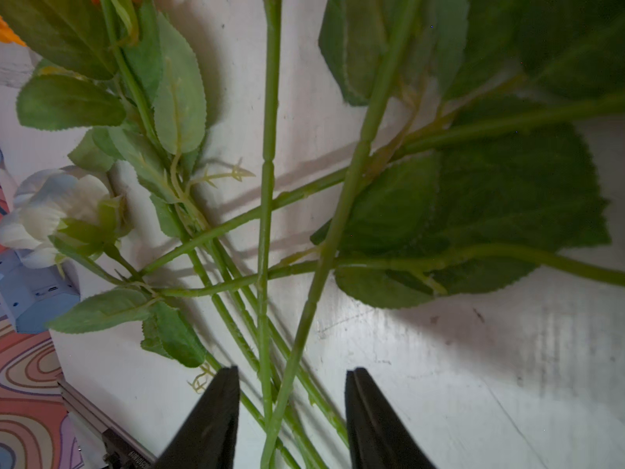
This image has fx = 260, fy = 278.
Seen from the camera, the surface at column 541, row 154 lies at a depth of 78 millimeters.
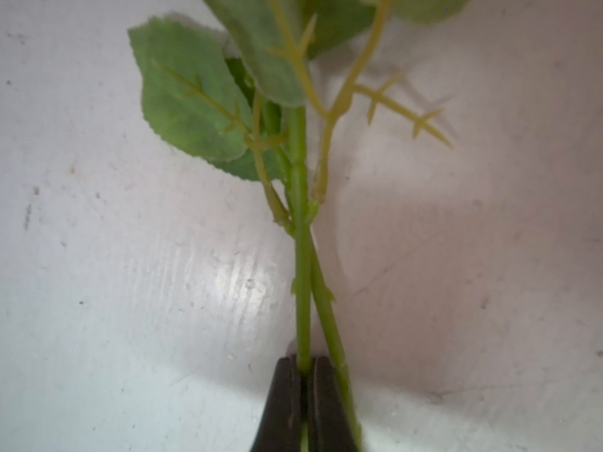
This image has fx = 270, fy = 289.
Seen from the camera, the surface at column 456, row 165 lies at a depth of 80 millimeters.
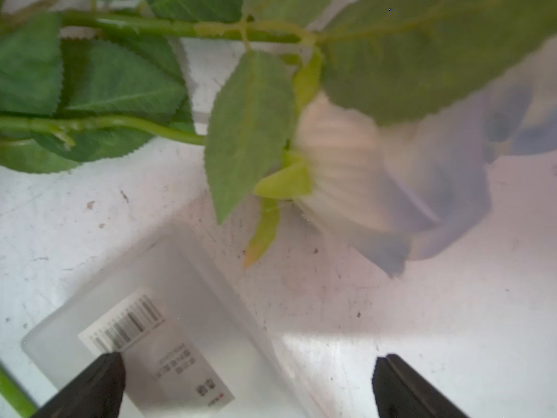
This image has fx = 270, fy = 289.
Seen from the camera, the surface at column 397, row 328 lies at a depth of 142 millimeters.
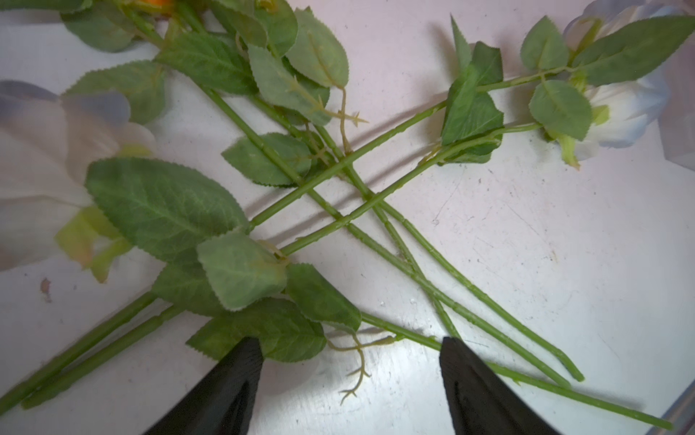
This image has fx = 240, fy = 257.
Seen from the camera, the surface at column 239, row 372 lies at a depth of 79 millimeters.
